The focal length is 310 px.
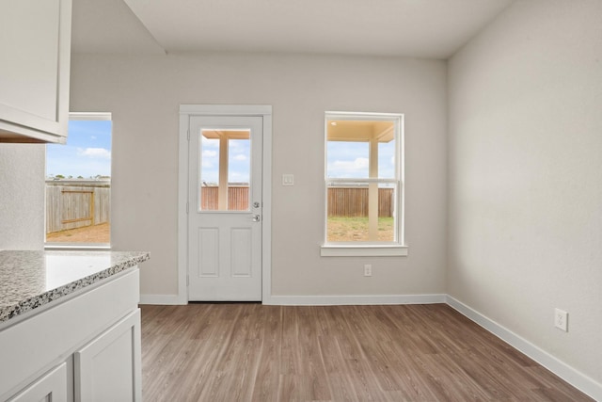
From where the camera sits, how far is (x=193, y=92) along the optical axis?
337cm

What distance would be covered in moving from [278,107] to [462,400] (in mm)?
2913

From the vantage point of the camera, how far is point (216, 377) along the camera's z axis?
1976 mm

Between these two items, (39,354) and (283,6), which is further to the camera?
(283,6)

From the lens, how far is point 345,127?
3543 mm

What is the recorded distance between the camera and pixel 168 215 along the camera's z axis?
133 inches

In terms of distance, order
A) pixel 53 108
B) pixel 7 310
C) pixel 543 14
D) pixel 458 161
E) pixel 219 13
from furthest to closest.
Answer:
1. pixel 458 161
2. pixel 219 13
3. pixel 543 14
4. pixel 53 108
5. pixel 7 310

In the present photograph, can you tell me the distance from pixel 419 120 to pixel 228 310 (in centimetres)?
289

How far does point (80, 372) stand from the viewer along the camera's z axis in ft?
3.00

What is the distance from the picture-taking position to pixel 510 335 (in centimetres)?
248

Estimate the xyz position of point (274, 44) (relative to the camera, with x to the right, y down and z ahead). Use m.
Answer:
(-0.27, -1.60, 3.20)

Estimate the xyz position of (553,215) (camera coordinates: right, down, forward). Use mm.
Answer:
(1712, 96, 2121)

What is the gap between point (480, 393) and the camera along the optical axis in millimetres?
1822

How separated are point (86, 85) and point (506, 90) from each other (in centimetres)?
408

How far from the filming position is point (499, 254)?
2.66 metres

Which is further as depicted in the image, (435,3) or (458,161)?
(458,161)

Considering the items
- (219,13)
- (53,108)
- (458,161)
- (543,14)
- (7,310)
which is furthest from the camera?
(458,161)

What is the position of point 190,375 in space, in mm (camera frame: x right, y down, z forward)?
(-708, 1114, 2004)

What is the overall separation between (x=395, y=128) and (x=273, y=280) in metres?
2.17

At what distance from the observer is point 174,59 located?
132 inches

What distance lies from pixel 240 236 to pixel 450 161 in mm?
2440

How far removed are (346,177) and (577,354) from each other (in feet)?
7.65

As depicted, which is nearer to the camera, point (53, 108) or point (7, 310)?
point (7, 310)
